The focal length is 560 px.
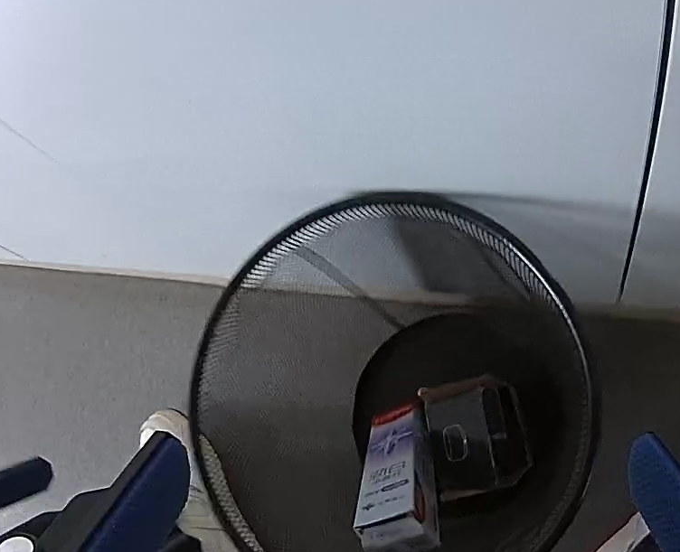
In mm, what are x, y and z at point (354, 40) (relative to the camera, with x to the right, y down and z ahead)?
(5, -105, 233)

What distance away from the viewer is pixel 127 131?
1.146ft

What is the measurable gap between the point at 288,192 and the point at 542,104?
0.668 ft

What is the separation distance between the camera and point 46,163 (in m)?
0.423

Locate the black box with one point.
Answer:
(477, 436)

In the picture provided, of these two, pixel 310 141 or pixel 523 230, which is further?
pixel 523 230

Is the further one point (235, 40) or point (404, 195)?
point (404, 195)

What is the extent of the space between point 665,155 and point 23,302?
0.979 m

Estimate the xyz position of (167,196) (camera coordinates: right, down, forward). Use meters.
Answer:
(-0.145, -0.066, 0.447)

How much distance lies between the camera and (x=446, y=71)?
241 millimetres

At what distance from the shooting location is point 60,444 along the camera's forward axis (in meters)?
0.741

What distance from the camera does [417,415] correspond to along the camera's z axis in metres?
0.482

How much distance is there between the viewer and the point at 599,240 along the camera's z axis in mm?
369

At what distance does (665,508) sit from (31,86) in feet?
1.256

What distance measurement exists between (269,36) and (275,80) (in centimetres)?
3.5

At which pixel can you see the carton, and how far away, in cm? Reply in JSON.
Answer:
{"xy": [398, 486], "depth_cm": 39.0}

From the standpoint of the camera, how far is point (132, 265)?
0.692m

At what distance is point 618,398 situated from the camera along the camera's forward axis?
48.9 centimetres

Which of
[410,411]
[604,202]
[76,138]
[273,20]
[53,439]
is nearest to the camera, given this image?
[273,20]
